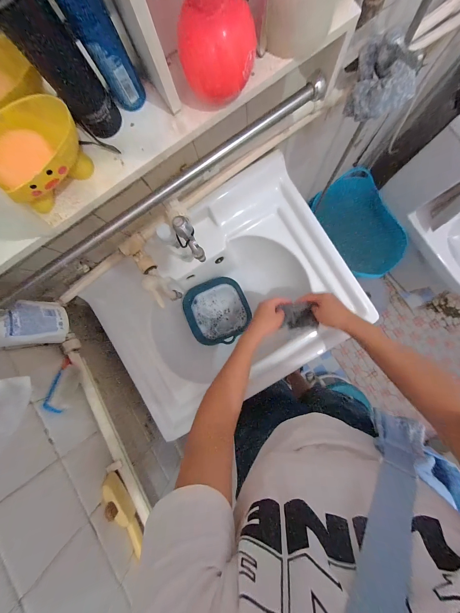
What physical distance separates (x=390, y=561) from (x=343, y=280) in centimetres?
46.9

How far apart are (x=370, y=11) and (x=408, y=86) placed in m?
0.112

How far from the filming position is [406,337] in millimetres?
1272

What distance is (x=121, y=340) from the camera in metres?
0.576

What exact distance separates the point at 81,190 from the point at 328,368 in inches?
53.96

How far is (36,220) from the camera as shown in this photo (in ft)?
0.853

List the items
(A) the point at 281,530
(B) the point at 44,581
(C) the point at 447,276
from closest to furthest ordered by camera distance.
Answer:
(A) the point at 281,530, (B) the point at 44,581, (C) the point at 447,276

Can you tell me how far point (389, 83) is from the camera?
325mm

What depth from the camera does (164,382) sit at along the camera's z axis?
0.575m

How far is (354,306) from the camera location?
52.8 centimetres

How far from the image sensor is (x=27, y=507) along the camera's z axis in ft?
1.048

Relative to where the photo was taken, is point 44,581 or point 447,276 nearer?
point 44,581

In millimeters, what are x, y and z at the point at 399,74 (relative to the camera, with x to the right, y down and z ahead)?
(250, -343, 323)

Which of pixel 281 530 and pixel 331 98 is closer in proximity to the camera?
pixel 281 530

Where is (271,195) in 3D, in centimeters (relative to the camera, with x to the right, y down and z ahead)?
(10.4, -28.0, 55.1)

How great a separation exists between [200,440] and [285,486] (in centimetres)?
13.3

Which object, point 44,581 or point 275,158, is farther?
point 275,158

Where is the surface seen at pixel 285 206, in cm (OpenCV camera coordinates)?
(13.9, -25.3, 54.9)

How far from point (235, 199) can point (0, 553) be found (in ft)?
2.363

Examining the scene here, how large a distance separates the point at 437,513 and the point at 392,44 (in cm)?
56.8

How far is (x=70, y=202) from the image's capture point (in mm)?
253

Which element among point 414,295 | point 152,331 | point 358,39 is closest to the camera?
point 358,39

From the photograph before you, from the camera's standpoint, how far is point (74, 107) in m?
0.216
